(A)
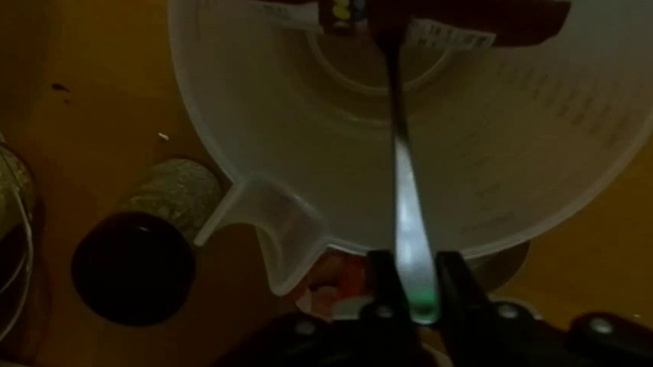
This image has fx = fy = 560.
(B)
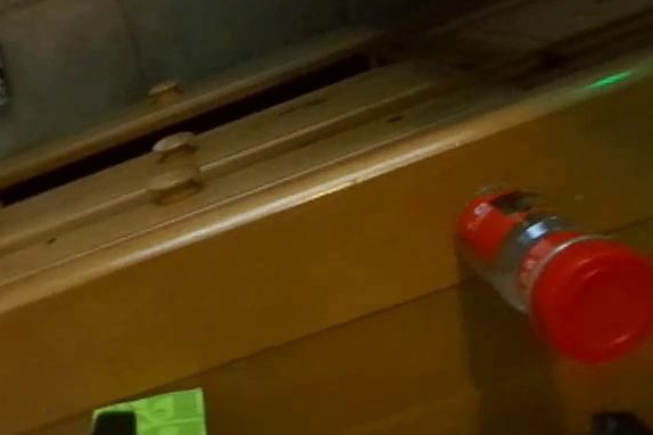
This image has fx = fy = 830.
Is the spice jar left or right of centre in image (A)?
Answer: left
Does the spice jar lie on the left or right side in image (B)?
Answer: right
